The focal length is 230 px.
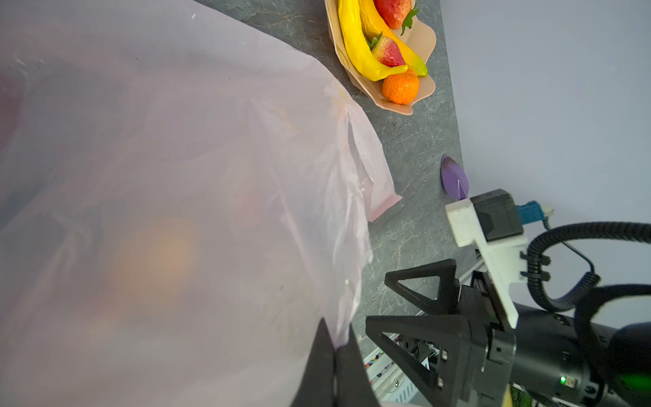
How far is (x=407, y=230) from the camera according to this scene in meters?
0.46

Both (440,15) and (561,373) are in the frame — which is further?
(440,15)

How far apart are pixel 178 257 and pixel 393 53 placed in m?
0.40

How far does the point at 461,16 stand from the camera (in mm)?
572

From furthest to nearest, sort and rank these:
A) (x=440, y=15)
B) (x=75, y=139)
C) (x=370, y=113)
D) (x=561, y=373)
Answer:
(x=440, y=15) > (x=370, y=113) > (x=75, y=139) > (x=561, y=373)

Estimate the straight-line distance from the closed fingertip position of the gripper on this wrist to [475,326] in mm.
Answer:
128

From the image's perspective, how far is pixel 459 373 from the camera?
0.15 m

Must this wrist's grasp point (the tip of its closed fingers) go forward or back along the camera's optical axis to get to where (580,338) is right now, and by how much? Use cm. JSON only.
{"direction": "forward", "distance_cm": 6.1}

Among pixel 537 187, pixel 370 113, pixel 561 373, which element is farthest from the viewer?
pixel 537 187

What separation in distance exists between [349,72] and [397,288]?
28.3 centimetres

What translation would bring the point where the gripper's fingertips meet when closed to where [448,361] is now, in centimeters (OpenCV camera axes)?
(8.2, 5.1, 5.9)

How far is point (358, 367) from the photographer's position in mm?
68

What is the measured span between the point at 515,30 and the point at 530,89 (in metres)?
0.13

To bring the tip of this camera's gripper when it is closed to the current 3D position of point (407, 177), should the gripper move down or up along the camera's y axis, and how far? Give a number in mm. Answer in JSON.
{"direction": "up", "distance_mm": 95}

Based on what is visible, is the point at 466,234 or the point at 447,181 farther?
the point at 447,181

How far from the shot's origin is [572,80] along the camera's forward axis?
464mm

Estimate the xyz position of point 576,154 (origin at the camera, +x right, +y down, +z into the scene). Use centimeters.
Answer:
(52.9, -9.1, 48.3)

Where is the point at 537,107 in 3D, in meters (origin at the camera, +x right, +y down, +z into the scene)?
(0.471, -0.194, 0.509)

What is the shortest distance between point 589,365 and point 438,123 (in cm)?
50.9

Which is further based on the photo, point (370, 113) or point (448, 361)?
point (370, 113)

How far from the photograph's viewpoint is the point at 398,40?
0.39 meters

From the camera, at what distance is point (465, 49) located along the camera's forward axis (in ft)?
1.91

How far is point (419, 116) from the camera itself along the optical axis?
0.51 meters

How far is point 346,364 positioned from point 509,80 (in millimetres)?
700

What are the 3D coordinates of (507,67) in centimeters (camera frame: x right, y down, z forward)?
(42.0, -29.1, 53.2)

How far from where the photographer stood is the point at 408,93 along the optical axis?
366 mm

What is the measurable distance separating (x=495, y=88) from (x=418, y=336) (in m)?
0.63
